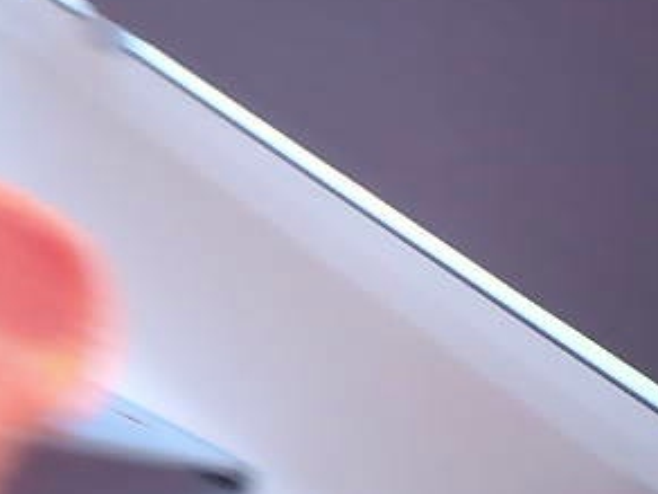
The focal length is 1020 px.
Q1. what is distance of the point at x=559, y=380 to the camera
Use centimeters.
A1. 38.1 cm.

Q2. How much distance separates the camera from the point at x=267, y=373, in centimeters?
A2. 36.4 cm.

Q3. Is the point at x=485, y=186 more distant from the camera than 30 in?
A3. No.

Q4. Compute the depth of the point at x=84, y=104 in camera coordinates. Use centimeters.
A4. 44.6 cm.

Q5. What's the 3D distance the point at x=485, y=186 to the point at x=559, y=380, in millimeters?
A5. 81 mm.

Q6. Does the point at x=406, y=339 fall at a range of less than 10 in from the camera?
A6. No.

